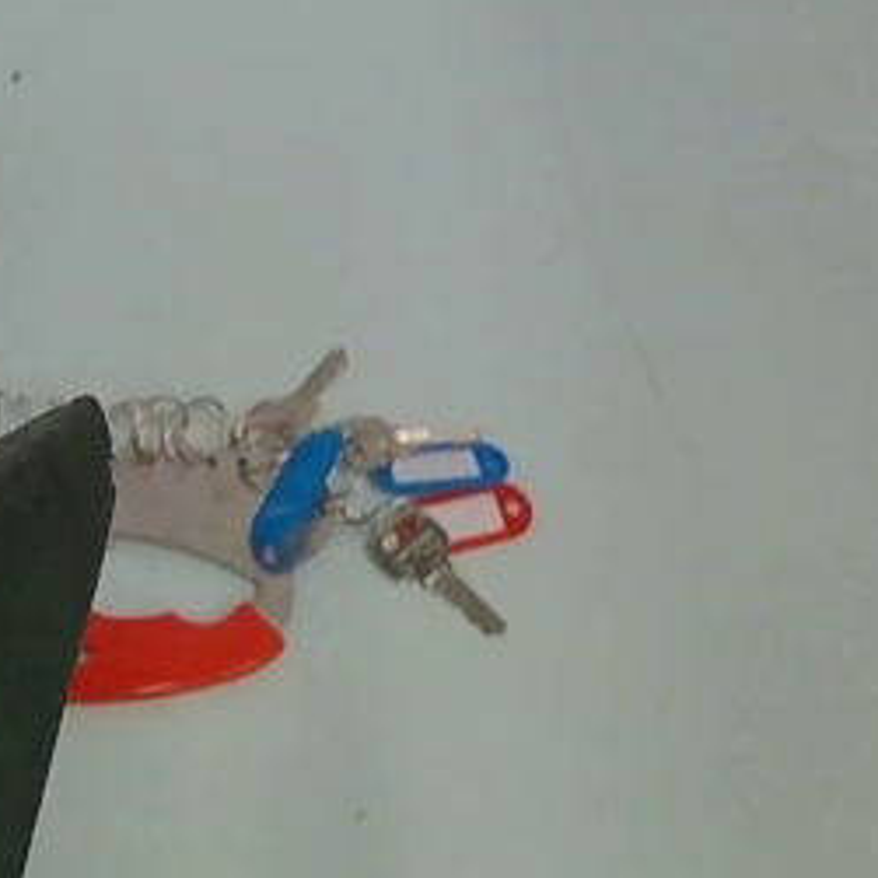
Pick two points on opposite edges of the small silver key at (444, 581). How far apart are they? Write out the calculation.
True span ≈ 5.1 cm
Endpoints: (386, 522), (497, 634)
Span in pixels = sqrt((497 - 386)^2 + (634 - 522)^2) = 158 px
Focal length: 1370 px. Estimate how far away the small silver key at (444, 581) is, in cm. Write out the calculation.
Depth = focal length * true span / span in pixels = 1370 * 5.1 / 158 = 44.2 cm
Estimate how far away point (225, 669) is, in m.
0.40
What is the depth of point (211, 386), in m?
0.47
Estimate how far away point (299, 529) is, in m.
0.43
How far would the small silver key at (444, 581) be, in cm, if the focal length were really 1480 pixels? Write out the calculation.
Depth = focal length * true span / span in pixels = 1480 * 5.1 / 158 = 47.8 cm
